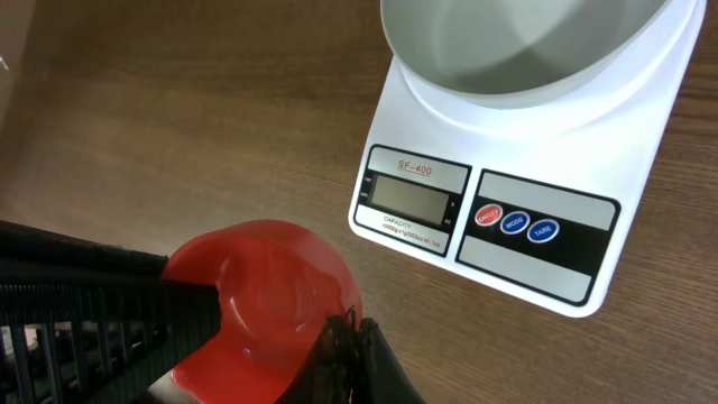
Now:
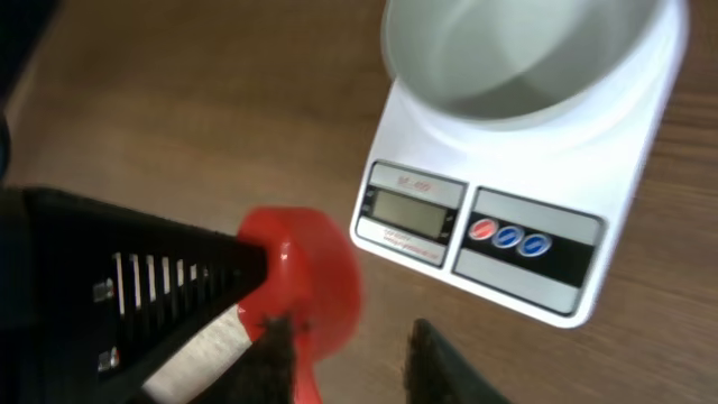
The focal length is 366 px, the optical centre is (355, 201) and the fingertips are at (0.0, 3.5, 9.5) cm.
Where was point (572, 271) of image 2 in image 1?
[584, 257]
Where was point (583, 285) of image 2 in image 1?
[597, 273]
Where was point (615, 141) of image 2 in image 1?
[632, 118]
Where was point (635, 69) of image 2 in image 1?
[661, 34]
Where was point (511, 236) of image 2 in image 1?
[518, 221]
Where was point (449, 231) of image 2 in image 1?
[452, 217]
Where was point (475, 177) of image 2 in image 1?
[479, 160]
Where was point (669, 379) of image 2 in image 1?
[687, 370]
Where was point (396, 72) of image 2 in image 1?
[392, 48]
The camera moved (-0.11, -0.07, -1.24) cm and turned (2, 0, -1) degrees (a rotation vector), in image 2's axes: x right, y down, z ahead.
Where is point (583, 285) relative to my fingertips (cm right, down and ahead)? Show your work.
Same point in image 1: (597, 273)
Lens distortion: small
With the camera's turn undone = (597, 273) rotated by (-2, 0, 1) degrees = (597, 291)
Disparity in x = 597 − 583 = 14 px
Pixels from centre = 597 − 355 = 242 px
Depth = (focal length × move right − pixels from centre × move ahead) / disparity = (366 × (-0.11) − 242 × (-1.24)) / 14 = (-40.26 − (-300.08)) / 14 = 259.82 / 14 = 18.6 cm
Right of the camera = (x − centre x) × depth / focal length = (583 − 355) × 18.6 / 366 = 11.6 cm
Down from the camera = (y − centre y) × depth / focal length = (285 − 201) × 18.6 / 366 = 4.3 cm
Offset = (right, down, depth) − fingertips = (11.6, 4.3, 18.6) − (0.0, 3.5, 9.5) = (11.6, 0.8, 9.1) cm
Between the fingers? no
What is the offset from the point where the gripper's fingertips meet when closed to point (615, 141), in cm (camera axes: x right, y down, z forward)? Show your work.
Same point in image 1: (632, 118)
Lens distortion: small
With the camera's turn undone = (632, 118) rotated by (-2, 0, 1) degrees = (631, 136)
Disparity in x = 631 − 615 = 16 px
Pixels from centre = 631 − 355 = 276 px
Depth = (focal length × move right − pixels from centre × move ahead) / disparity = (366 × (-0.11) − 276 × (-1.24)) / 16 = (-40.26 − (-342.24)) / 16 = 301.98 / 16 = 18.9 cm
Right of the camera ≈ 13.6 cm
Down from the camera ≈ -3.1 cm
Offset = (right, down, depth) − fingertips = (13.6, -3.1, 18.9) − (0.0, 3.5, 9.5) = (13.6, -6.6, 9.4) cm
Between the fingers? no
